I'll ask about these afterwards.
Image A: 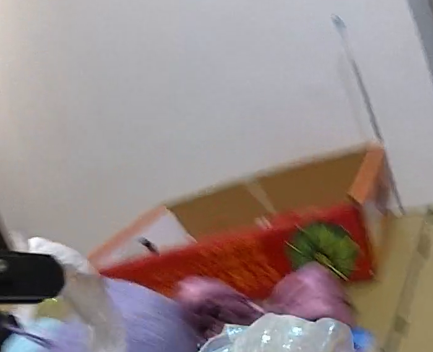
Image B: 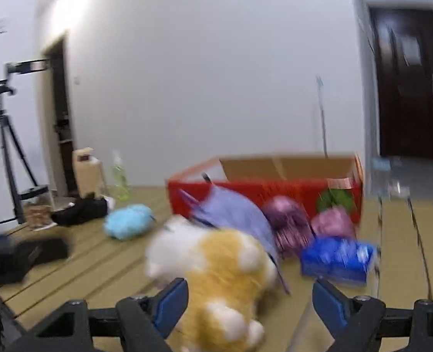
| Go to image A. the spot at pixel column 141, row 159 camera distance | 2.2 m |
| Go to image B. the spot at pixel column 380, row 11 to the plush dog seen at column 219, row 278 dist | 4.2 m |
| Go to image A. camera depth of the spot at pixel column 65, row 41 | 2.2 m |
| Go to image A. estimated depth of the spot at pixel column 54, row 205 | 2.7 m |
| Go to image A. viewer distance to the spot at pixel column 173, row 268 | 0.4 m |
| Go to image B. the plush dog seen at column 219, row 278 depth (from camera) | 0.2 m |
